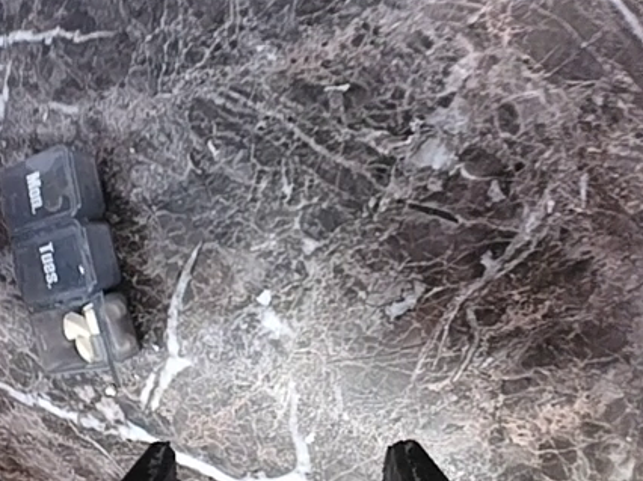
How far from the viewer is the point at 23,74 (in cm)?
20.0

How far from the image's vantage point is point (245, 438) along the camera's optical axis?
18.6 cm

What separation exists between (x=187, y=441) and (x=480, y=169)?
150 mm

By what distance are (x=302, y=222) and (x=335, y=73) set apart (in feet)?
0.173

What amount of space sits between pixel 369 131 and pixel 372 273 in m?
0.047

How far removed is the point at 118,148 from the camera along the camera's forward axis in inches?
7.49

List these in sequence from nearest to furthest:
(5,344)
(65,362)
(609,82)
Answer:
(609,82), (65,362), (5,344)

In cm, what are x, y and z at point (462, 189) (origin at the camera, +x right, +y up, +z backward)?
(4.6, 1.6, -16.5)

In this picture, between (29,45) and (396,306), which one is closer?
(396,306)

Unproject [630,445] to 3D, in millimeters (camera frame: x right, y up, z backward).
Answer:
(113, -76, -157)

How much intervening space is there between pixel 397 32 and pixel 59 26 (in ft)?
0.483

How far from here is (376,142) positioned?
0.558 ft

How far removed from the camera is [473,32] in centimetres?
16.1

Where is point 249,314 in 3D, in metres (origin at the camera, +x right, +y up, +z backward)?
(-0.025, -0.027, -0.183)

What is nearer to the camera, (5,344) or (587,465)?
(587,465)

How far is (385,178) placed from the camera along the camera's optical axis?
0.559ft

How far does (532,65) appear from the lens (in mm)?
157

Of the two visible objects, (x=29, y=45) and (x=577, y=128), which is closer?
(x=577, y=128)

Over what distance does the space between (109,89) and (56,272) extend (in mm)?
76

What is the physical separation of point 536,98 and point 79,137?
176 mm

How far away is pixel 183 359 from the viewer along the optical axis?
0.189 meters

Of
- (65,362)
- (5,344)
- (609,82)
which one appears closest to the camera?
(609,82)

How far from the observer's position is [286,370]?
0.181m
